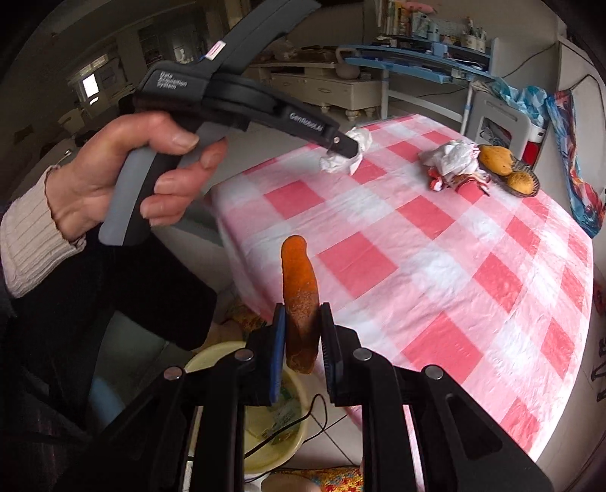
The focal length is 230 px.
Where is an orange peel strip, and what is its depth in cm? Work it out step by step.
Position in the image: (299, 291)
Endpoints: (285, 305), (319, 303)
Span in pixels = √((319 − 285)² + (305 − 303)²) = 34 px
True span ≈ 1.7 cm
Distance from the camera = focal length × true span / span in pixels = 230 × 1.7 / 34 = 11.5 cm
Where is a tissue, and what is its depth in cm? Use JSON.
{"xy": [361, 140], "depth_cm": 19.8}
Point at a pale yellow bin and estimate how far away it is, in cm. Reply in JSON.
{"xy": [264, 435], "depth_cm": 40.0}
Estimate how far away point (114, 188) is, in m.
0.109
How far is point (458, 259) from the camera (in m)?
0.196
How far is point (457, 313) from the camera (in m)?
0.162
